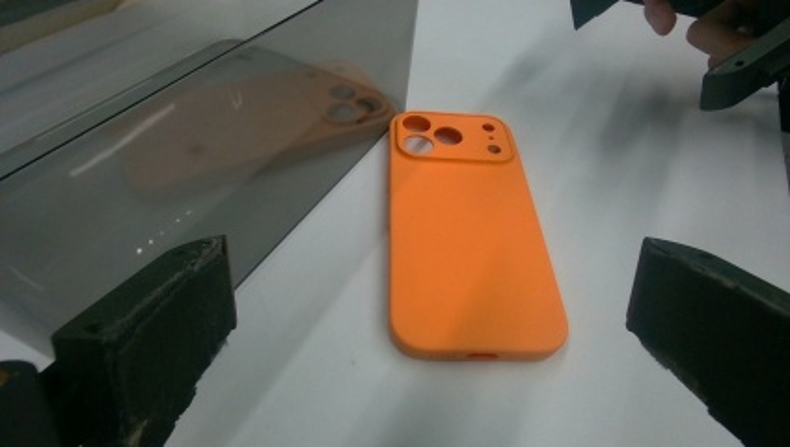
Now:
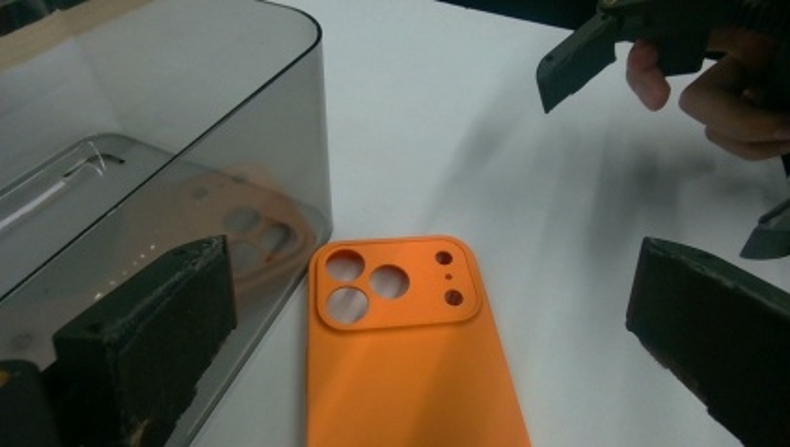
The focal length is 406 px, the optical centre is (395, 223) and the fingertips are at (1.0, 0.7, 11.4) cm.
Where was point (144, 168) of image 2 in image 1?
[266, 64]
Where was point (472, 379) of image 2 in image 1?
[504, 193]
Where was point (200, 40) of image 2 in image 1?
out of view
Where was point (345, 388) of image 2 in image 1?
[416, 187]
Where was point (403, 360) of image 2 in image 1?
[456, 177]
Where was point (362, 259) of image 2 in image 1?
[429, 123]
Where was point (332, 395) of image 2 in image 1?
[407, 191]
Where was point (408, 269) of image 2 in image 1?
[462, 130]
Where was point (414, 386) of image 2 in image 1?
[463, 191]
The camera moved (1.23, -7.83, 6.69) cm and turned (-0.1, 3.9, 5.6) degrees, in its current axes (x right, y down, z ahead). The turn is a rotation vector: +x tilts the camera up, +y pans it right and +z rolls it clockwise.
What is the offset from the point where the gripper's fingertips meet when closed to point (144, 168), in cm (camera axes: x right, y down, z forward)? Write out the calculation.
Match in image 1: (266, 64)
Lens distortion: small
Without the rotation = (266, 64) rotated by (0.1, -3.9, -5.6) degrees = (219, 74)
Disparity in y = 74 − 168 = -94 px
Pixels from centre = 74 − 223 = -149 px
Depth = (focal length × move down − pixels from centre × move ahead) ÷ disparity = (406 × (-7.83) − (-149) × 6.69) ÷ (-94) = (-3178.98 − (-996.81)) ÷ (-94) = -2182.17 ÷ (-94) = 23.2 cm
Right of the camera ≈ -14.5 cm
Down from the camera ≈ -3.2 cm
From the fingertips = (right, down, depth) − fingertips = (-14.5, -3.2, 23.2) − (1.0, 0.7, 11.4) = (-15.5, -3.9, 11.8) cm
Between the fingers? no
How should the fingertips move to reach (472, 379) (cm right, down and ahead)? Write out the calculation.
Match in image 1: (504, 193)
Lens distortion: small
Without the rotation = (504, 193) rotated by (0.1, -3.9, -5.6) degrees = (472, 184)
Disparity in y = 184 − 379 = -195 px
Pixels from centre = 184 − 223 = -39 px
Depth = (focal length × move down − pixels from centre × move ahead) ÷ disparity = (406 × (-7.83) − (-39) × 6.69) ÷ (-195) = (-3178.98 − (-260.91)) ÷ (-195) = -2918.07 ÷ (-195) = 15.0 cm
Right of the camera = (x − centre x) × depth ÷ focal length = (472 − 395) × 15.0 ÷ 406 = 2.8 cm
Down from the camera = (y − centre y) × depth ÷ focal length = (379 − 223) × 15.0 ÷ 406 = 5.8 cm
From the fingertips = (right, down, depth) − fingertips = (2.8, 5.8, 15.0) − (1.0, 0.7, 11.4) = (1.8, 5.1, 3.6) cm
Between the fingers? no
